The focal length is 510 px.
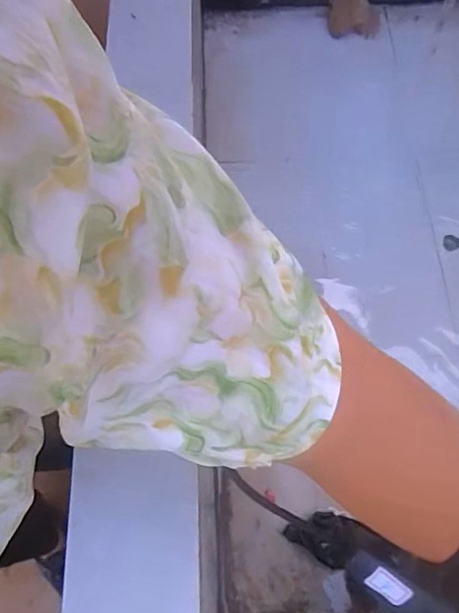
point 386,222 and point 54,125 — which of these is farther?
point 386,222

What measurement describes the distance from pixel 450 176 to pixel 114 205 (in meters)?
0.656

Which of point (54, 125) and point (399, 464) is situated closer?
point (54, 125)

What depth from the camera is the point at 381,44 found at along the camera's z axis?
80.3 centimetres

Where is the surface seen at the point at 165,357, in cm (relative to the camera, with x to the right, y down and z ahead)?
(-2.0, 1.6, 16.1)

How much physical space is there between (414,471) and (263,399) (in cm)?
10.9

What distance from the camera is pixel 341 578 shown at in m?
0.503

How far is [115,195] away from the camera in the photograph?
12.9 cm

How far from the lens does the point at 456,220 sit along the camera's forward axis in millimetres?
658

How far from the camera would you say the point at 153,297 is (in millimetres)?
151

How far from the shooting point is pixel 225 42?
2.784 feet

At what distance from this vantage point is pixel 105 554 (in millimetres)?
357

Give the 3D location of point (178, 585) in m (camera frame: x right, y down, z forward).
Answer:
(-0.033, 0.187, 0.347)

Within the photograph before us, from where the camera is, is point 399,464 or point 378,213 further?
point 378,213

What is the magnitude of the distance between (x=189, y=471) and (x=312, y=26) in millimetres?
783

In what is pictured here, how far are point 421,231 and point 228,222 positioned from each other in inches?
20.59

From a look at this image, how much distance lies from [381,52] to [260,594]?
31.19 inches

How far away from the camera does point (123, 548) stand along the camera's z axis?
358mm

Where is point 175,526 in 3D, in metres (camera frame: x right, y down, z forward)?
(-0.036, 0.153, 0.360)

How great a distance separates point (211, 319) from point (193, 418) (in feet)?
0.136

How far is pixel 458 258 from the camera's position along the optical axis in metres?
0.657

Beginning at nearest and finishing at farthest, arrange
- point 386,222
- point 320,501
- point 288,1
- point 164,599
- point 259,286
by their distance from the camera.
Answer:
point 259,286, point 164,599, point 320,501, point 386,222, point 288,1

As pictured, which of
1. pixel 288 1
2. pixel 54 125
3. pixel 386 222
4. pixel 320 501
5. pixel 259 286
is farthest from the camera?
pixel 288 1
